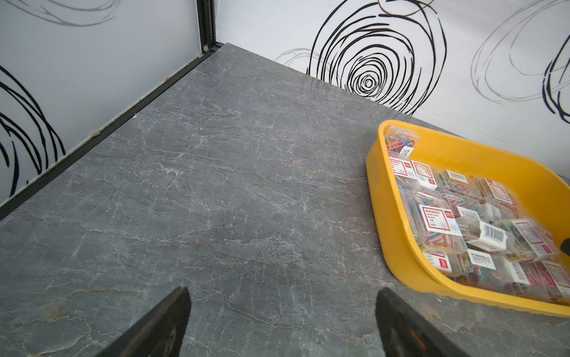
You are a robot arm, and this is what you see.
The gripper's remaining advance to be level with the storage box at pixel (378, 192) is 18 cm.
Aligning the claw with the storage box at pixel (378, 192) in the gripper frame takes 14 cm to the right and 5 cm down.
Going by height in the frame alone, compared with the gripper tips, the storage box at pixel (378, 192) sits higher.
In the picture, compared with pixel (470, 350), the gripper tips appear higher.
